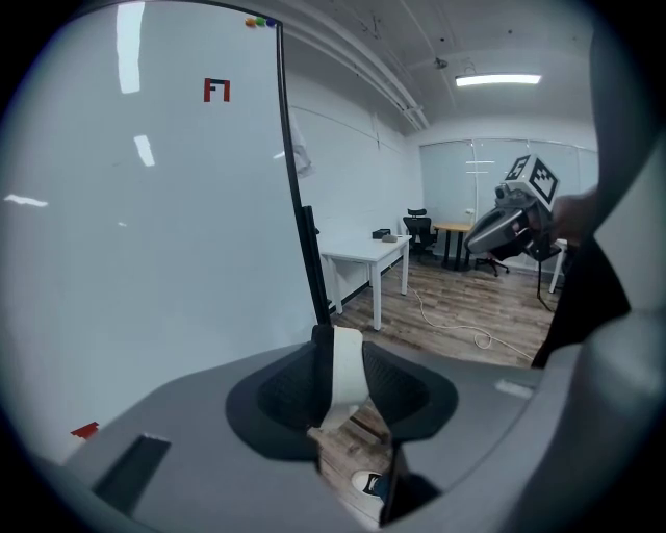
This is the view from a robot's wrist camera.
Pixel (228, 143) or the black swivel chair at pixel (418, 228), which one's closer?
1) pixel (228, 143)
2) the black swivel chair at pixel (418, 228)
1
So how far away from us is pixel (380, 251) in this picture?
1) 1.35 m
2) 6.23 m
3) 13.40 m
4) 2.90 m
1
how far is it pixel (474, 189) to the black swivel chair at pixel (418, 228)
1) 1.42 m
2) 0.65 m
1
Seen from the camera, which is farther off, pixel (449, 268) or pixel (261, 293)?
1) pixel (261, 293)
2) pixel (449, 268)
2
I want to know how far pixel (287, 124) is from pixel (228, 143).
1) 0.30 m
2) 0.14 m
3) 0.20 m
4) 0.09 m
2
What's the depth to pixel (474, 189)?
1) 1.22 m
2) 2.30 m
2
